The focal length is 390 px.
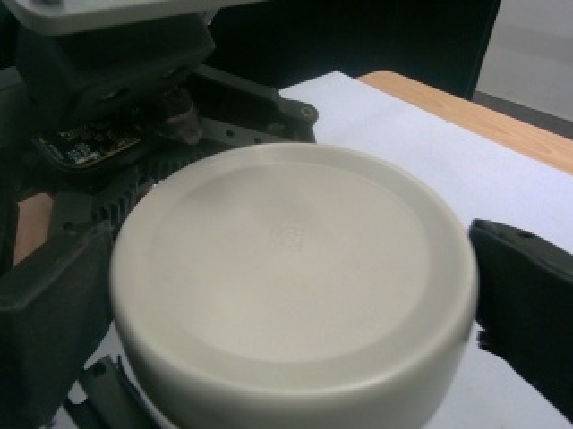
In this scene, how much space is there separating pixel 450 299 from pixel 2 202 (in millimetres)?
108

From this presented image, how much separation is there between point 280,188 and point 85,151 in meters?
0.057

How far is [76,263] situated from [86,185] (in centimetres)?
4.6

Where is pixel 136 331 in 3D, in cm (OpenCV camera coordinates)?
(-2.6, 2.0, 6.6)

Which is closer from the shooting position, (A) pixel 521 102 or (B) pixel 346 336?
(B) pixel 346 336

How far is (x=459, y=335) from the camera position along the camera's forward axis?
0.070m

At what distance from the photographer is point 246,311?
0.231 ft

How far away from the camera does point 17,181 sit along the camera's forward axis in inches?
4.17

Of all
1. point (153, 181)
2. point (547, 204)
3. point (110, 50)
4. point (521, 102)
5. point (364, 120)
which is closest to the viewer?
point (110, 50)

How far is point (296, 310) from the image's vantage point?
2.80 inches

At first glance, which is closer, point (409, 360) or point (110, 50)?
point (409, 360)

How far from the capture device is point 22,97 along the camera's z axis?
10.5 cm

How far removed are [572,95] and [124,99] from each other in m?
2.162

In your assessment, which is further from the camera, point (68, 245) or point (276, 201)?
point (276, 201)

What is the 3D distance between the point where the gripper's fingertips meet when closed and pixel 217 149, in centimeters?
3.9

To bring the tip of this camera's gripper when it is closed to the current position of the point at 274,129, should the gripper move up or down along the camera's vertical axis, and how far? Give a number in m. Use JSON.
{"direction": "up", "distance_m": 0.039}

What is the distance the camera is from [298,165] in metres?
0.098

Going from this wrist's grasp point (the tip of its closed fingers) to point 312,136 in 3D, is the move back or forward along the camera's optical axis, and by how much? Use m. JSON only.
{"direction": "forward", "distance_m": 0.040}

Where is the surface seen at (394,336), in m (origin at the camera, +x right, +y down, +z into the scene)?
(0.018, 0.021, 0.068)

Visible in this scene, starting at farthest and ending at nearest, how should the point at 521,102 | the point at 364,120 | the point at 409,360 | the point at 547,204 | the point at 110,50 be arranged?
the point at 521,102 → the point at 364,120 → the point at 547,204 → the point at 110,50 → the point at 409,360

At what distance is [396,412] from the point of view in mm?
65

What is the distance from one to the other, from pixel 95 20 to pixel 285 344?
72 mm

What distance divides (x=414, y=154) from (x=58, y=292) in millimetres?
404

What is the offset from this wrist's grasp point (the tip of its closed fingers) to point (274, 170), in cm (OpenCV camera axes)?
(-0.2, -1.7, -1.6)

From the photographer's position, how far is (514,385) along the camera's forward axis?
23.5cm

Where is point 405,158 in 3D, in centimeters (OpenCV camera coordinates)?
(12.3, -5.9, 41.7)

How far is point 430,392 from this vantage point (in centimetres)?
6.9
